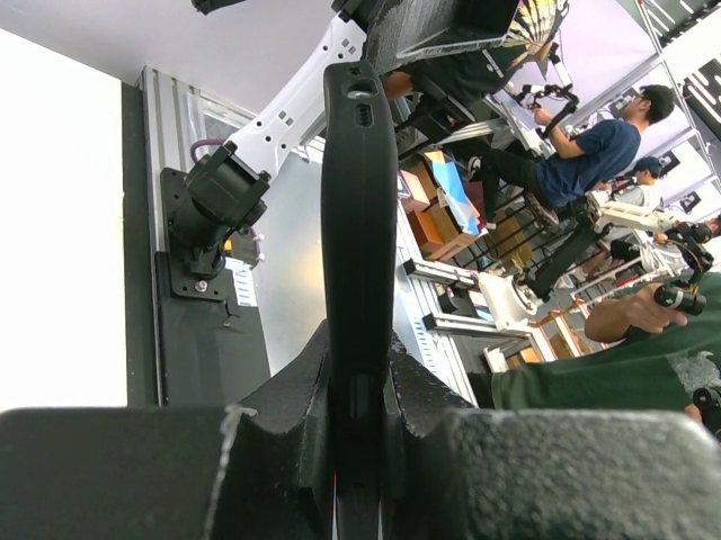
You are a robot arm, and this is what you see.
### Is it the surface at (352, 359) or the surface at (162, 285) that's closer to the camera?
Should be the surface at (352, 359).

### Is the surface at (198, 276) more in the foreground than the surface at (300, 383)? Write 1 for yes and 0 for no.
0

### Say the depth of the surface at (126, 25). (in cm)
Its depth is about 62.6 centimeters.

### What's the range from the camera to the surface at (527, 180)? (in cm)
Its depth is about 308.3 centimeters.

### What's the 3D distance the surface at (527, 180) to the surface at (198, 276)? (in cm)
Approximately 295.5 centimeters.

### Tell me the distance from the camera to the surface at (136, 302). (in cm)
About 48.5 centimeters.

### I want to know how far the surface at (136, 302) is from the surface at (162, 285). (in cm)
Best guess: 3.5 centimeters.

